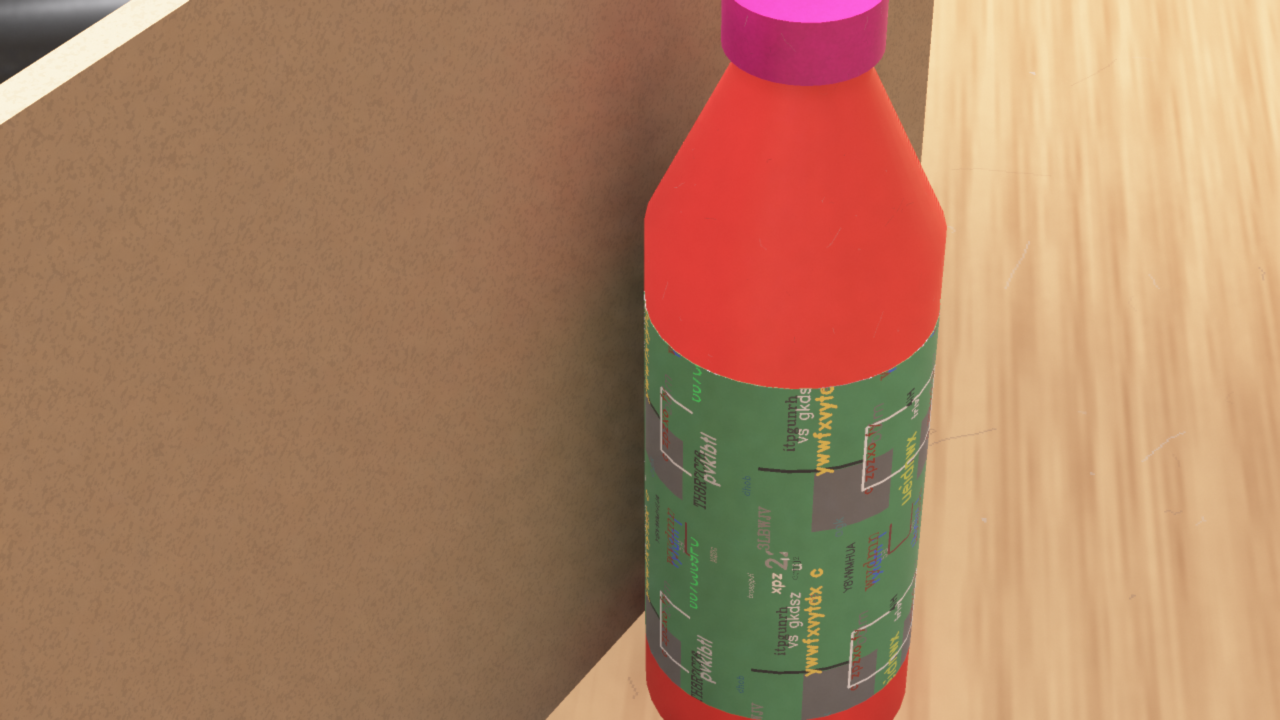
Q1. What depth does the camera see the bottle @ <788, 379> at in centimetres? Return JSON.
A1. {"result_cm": 47.1}

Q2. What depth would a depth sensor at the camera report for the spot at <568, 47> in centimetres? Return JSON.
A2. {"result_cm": 45.8}

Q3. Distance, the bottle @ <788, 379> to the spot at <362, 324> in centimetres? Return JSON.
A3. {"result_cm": 8.6}

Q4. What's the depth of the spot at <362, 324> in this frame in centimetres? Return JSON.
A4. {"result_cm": 43.0}

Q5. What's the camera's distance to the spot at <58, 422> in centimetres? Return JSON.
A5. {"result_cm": 36.7}

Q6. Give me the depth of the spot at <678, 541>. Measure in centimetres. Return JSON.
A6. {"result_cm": 51.1}

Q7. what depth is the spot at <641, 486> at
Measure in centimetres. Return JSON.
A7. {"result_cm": 55.1}

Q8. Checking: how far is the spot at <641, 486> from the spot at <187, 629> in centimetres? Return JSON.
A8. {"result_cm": 15.6}

